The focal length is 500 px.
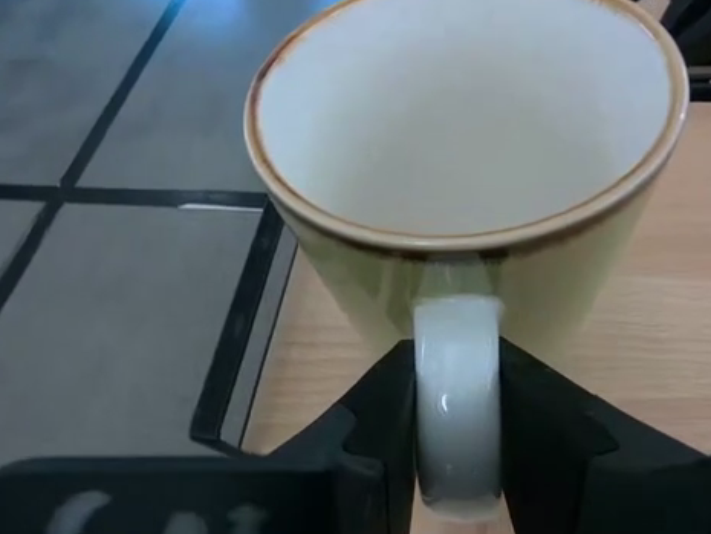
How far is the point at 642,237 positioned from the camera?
0.647ft

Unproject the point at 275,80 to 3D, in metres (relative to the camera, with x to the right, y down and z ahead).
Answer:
(-0.019, -0.045, 0.121)

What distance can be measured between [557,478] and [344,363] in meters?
0.140

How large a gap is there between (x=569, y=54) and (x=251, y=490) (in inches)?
4.53

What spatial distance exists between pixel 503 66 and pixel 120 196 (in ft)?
5.745

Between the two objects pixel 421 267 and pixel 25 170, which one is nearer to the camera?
pixel 421 267

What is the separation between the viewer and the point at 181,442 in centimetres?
118.5

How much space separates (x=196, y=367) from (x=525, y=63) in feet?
4.200

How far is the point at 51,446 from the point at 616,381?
1.419 m

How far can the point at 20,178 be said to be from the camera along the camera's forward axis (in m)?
1.808

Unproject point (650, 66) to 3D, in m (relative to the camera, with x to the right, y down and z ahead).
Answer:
(0.065, -0.044, 0.103)

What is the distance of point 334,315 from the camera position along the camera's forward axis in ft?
0.690

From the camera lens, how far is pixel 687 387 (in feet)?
0.537

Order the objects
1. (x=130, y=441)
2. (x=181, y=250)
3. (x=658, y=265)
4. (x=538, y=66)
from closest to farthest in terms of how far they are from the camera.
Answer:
1. (x=538, y=66)
2. (x=658, y=265)
3. (x=130, y=441)
4. (x=181, y=250)

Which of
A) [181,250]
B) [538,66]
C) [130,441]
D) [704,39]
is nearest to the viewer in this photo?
[538,66]

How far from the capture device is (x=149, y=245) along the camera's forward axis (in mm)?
1528

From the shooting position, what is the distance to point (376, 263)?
10.1 cm

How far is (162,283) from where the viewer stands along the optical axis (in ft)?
4.728

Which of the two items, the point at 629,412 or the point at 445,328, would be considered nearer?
the point at 445,328

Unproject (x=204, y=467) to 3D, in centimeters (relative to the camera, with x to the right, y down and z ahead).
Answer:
(-1.1, 1.5, 3.7)

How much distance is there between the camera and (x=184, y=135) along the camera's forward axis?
1762 mm

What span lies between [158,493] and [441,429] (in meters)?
0.057

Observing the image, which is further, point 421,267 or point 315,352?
point 315,352
